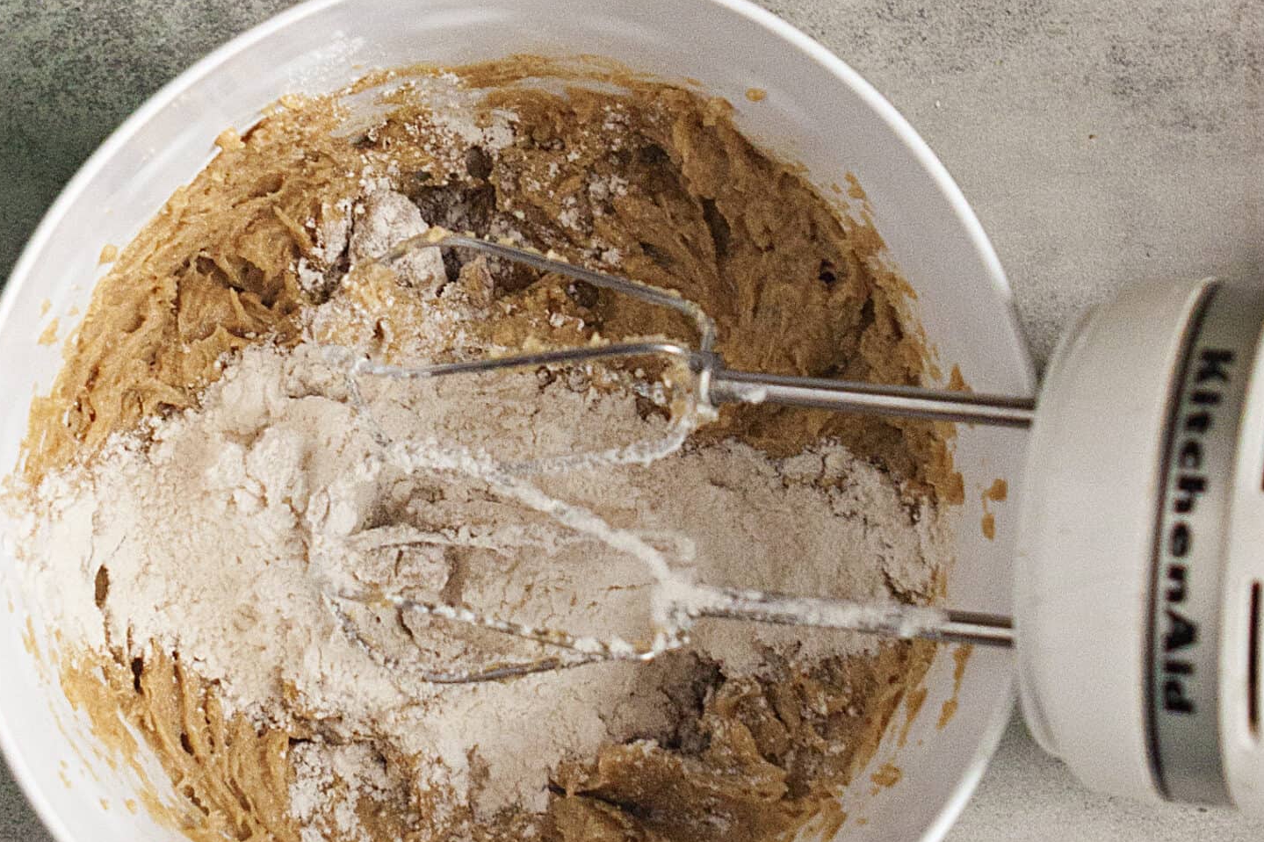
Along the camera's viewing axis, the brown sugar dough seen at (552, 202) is 51.1cm out.
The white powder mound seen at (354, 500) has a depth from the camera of 50.5cm.
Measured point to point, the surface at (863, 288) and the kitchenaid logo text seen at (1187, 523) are 12.0cm apart.
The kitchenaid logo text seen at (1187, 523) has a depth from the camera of 38.6cm.
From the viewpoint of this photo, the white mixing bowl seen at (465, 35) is 47.6cm away.
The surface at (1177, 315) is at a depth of 39.6cm.
